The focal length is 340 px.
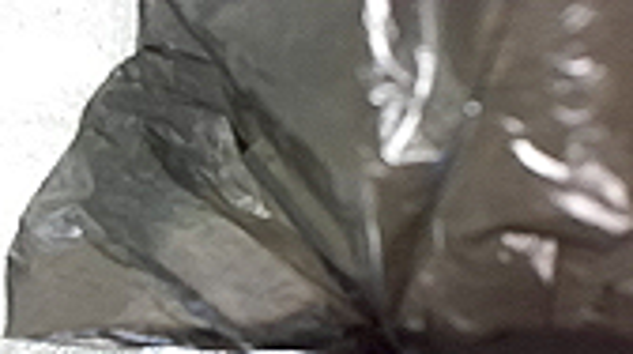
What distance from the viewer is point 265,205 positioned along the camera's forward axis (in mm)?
143

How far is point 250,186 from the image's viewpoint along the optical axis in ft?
0.479

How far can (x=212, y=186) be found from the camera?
5.86 inches
